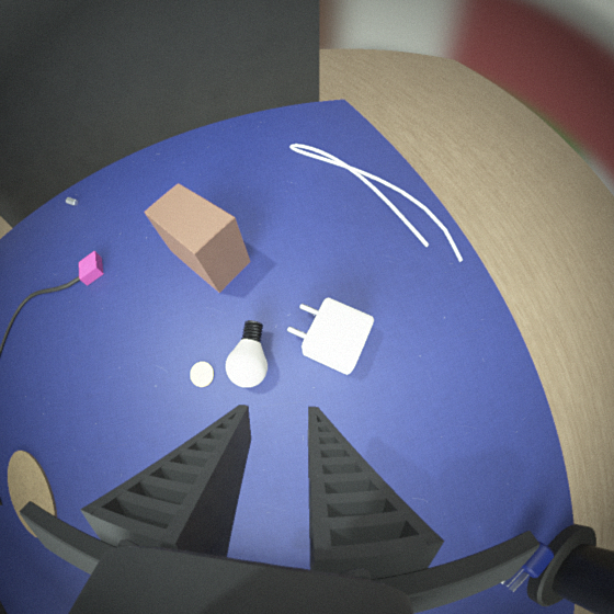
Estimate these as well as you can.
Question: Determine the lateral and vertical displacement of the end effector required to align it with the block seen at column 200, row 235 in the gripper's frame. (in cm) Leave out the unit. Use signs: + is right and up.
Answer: (-5.9, 8.4)

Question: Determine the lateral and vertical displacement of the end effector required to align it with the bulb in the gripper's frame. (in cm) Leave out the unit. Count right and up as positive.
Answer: (-2.5, 0.5)

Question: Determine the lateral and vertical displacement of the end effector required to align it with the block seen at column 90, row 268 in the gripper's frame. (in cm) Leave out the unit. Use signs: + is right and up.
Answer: (-20.7, 6.8)

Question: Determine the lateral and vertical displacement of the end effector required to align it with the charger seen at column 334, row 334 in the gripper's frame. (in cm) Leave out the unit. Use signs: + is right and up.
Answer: (3.0, 1.8)

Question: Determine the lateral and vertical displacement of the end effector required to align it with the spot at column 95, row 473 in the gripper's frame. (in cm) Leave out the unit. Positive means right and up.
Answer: (-16.6, -9.9)

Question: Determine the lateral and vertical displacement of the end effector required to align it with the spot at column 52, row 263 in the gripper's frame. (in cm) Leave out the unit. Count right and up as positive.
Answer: (-31.2, 8.0)

